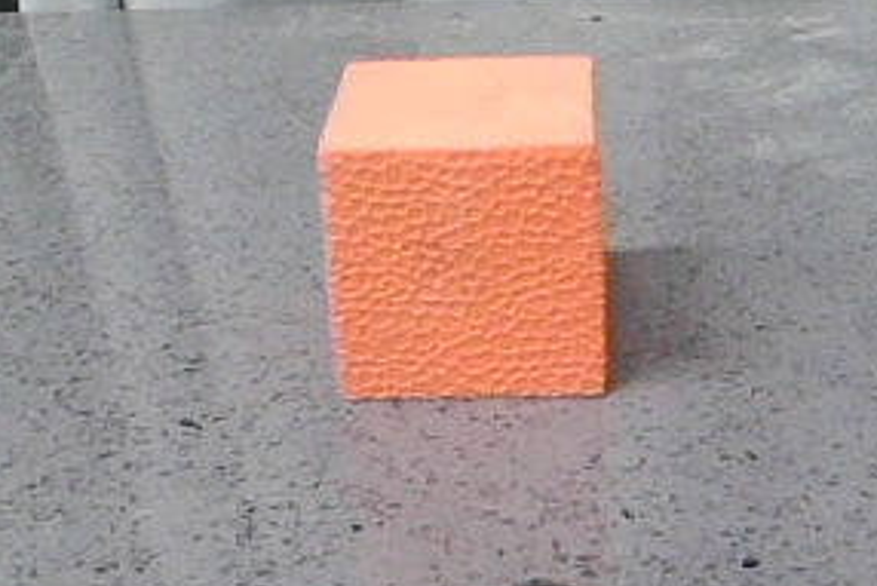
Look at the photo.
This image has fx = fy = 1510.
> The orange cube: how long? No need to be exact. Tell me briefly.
At its longest, the orange cube measures roughly 0.08 m.
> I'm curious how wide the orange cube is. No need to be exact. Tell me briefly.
Edge to edge, the orange cube spans 0.06 m.
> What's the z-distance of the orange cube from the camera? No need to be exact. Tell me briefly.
Measured from the camera, the orange cube is 0.31 m away.
